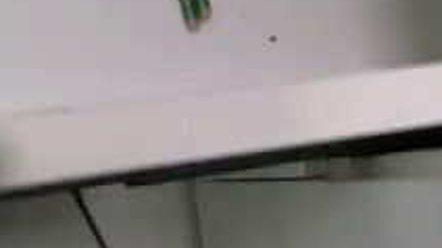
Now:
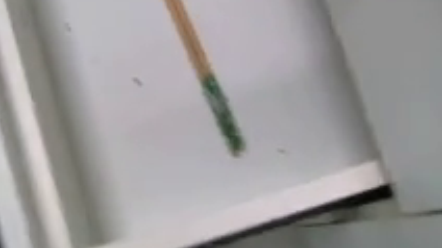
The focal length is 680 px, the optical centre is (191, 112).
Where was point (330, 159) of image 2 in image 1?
[348, 67]
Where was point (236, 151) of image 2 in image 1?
[194, 19]
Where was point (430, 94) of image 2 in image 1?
out of view
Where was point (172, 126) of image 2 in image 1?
out of view
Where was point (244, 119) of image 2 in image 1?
out of view
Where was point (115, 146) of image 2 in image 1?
out of view
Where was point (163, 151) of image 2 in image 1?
out of view
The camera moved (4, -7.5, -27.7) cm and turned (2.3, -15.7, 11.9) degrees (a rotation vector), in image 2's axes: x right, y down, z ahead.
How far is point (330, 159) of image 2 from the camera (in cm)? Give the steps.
Match in image 1: (348, 67)
Lens distortion: small
Without the rotation = (348, 67) rotated by (-2.3, 15.7, -11.9) degrees = (549, 36)
Parallax in x = 549 − 330 = 219 px
Pixels from centre = 549 − 191 = 358 px
Depth = (focal length × move right − pixels from centre × move ahead) ÷ parallax = (680 × 4 − 358 × (-27.7)) ÷ 219 = (2720 − (-9916.6)) ÷ 219 = 12636.6 ÷ 219 = 57.7 cm
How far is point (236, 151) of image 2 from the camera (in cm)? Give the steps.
Match in image 1: (194, 19)
Lens distortion: small
Without the rotation = (194, 19) rotated by (-2.3, 15.7, -11.9) degrees = (366, 25)
Parallax in x = 366 − 236 = 130 px
Pixels from centre = 366 − 191 = 175 px
Depth = (focal length × move right − pixels from centre × move ahead) ÷ parallax = (680 × 4 − 175 × (-27.7)) ÷ 130 = (2720 − (-4847.5)) ÷ 130 = 7567.5 ÷ 130 = 58.2 cm
